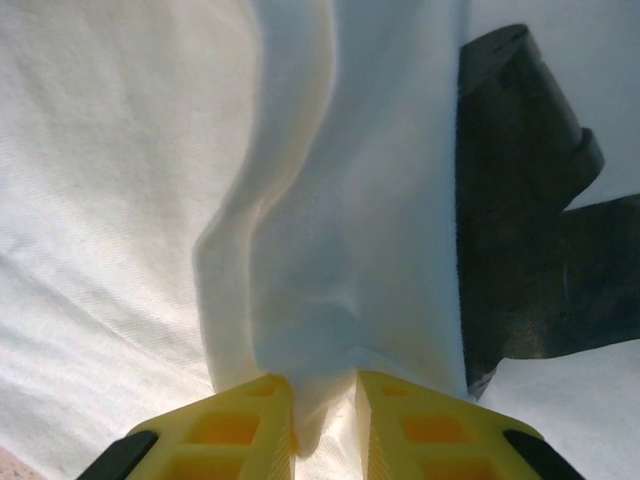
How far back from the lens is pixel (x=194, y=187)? 9.5 cm.
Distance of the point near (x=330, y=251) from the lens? 9.3 cm.
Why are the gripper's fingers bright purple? They aren't purple; they're yellow.
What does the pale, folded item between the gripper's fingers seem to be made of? Soft, thin fabric
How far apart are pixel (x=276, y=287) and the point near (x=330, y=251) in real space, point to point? 1.7 cm.
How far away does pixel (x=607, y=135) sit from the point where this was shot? 8.0 cm.
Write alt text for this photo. A yellow gripper pinches a fold of pale fabric, with a dark print visible on the right.
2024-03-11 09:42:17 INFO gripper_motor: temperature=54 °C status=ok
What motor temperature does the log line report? The log line reports a gripper motor temperature of 54 °C.
